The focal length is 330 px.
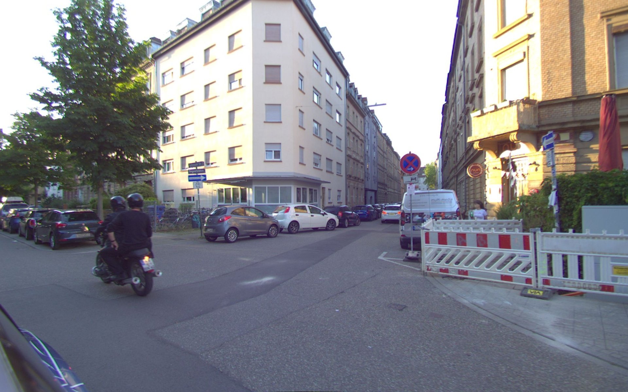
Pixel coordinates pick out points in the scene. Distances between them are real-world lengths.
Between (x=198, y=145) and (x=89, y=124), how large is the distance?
50.0ft

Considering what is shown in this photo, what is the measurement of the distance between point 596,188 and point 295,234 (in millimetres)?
12287

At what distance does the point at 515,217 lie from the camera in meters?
9.42

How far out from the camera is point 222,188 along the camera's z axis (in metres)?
25.6

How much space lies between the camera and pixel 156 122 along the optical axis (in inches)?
623

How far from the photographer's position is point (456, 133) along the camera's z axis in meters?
32.4

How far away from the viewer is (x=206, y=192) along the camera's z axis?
27.1 metres

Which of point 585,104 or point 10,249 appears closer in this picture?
point 585,104

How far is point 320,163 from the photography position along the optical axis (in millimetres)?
29976

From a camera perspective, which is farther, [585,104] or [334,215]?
[334,215]

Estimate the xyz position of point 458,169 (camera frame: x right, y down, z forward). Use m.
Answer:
(14.27, -2.33, 31.19)

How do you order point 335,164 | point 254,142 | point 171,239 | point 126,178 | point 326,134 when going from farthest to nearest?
1. point 335,164
2. point 326,134
3. point 254,142
4. point 126,178
5. point 171,239

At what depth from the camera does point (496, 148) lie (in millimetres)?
14191

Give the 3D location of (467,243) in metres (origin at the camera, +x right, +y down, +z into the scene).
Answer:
(3.12, 0.94, 6.44)

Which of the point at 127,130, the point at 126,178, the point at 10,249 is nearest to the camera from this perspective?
the point at 10,249

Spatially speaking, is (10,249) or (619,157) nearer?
(619,157)

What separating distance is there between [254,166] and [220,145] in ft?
14.5

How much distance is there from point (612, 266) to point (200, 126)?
90.4ft

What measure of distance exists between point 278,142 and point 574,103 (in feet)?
54.8

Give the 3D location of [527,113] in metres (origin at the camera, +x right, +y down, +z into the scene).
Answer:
(8.22, -2.98, 12.27)

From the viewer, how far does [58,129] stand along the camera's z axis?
13070 millimetres

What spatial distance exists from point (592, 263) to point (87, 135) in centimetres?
1640

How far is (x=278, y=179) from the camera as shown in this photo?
23.4m
